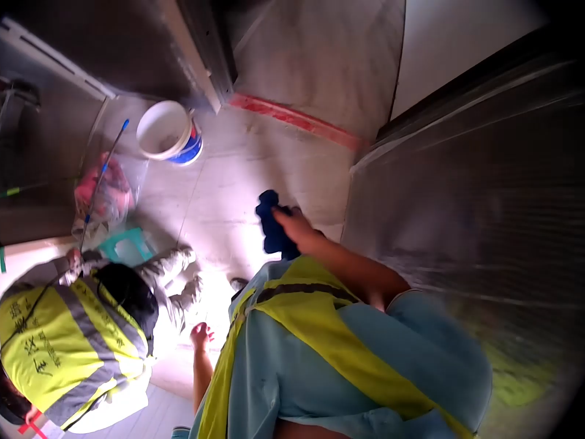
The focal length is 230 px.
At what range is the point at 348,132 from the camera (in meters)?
1.295

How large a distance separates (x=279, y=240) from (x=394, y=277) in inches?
10.51

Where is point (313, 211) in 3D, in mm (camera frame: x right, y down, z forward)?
(124, -50, 1351)

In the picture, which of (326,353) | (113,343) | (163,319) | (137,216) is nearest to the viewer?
(326,353)

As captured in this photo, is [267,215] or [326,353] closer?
[326,353]

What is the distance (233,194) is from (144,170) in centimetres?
62.9

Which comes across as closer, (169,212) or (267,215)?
(267,215)

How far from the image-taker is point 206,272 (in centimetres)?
127.7

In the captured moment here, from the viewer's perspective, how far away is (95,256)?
74.5cm

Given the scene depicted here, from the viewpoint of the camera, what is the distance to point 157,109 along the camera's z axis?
2.839ft

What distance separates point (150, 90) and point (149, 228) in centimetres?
92.0

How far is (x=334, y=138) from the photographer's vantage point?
1.246 m

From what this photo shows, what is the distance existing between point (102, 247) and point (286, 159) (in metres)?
1.124

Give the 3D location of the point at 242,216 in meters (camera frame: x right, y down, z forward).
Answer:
(-0.284, -0.018, 1.271)

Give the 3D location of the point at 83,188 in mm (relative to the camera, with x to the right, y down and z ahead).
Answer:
(-1242, -198, 890)

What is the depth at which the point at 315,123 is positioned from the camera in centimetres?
128.6

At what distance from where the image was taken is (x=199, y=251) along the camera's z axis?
1.259 meters

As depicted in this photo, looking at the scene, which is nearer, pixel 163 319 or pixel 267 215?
pixel 267 215

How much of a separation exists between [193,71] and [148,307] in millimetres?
921

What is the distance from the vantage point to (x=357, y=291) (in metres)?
0.412

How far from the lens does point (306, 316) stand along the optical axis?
0.286 metres

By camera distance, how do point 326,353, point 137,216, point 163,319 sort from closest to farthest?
point 326,353
point 163,319
point 137,216

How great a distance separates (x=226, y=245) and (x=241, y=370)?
1.093m
